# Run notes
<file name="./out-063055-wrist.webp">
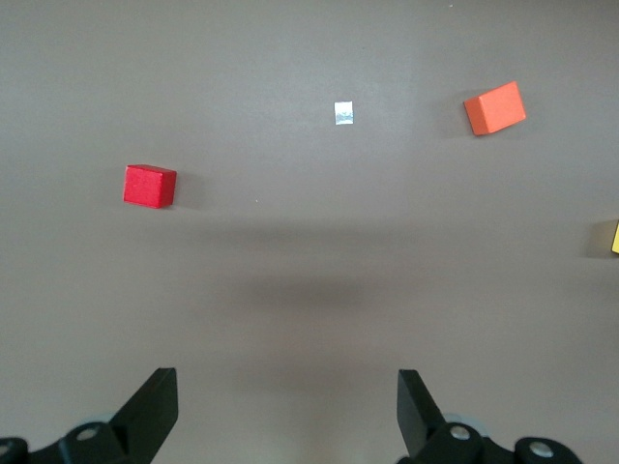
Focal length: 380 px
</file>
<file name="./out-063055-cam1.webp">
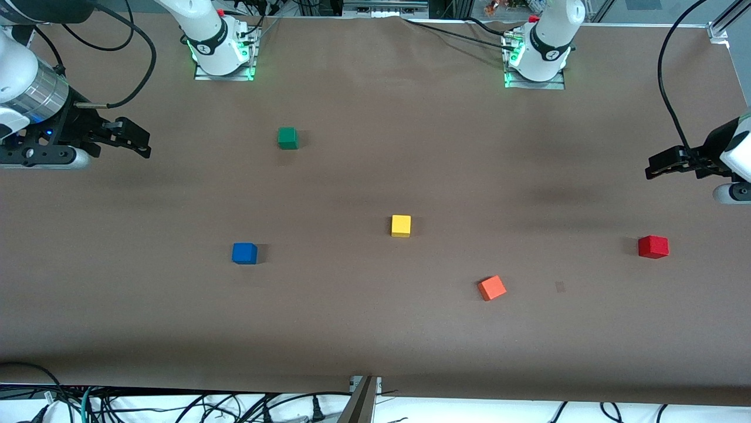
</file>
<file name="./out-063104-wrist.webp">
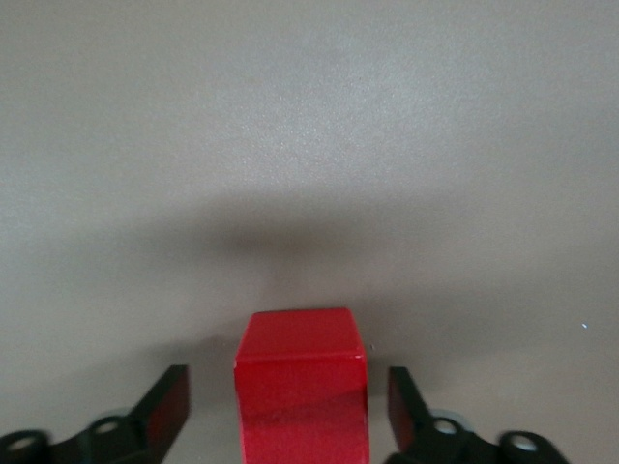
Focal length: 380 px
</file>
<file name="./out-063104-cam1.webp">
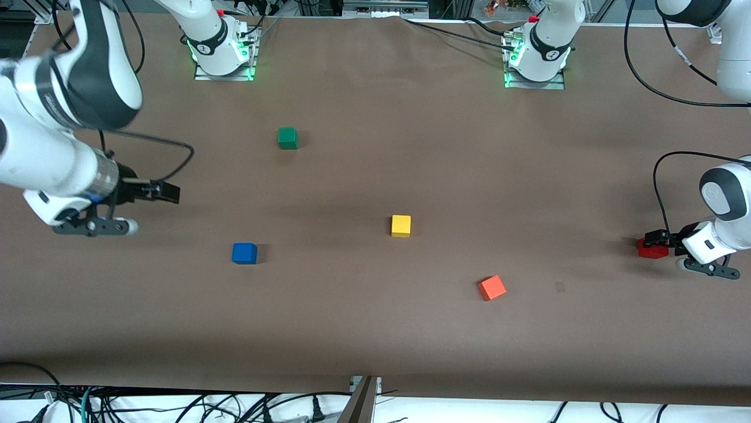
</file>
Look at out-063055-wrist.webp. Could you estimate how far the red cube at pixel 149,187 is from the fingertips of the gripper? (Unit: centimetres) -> 40.5
